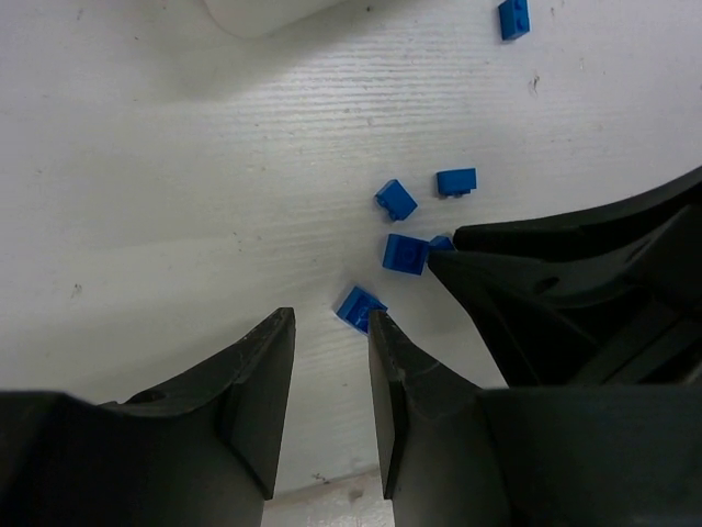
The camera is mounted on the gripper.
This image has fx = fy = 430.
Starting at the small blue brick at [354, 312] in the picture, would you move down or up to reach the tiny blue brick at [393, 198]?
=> Up.
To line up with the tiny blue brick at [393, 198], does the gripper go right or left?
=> Right.
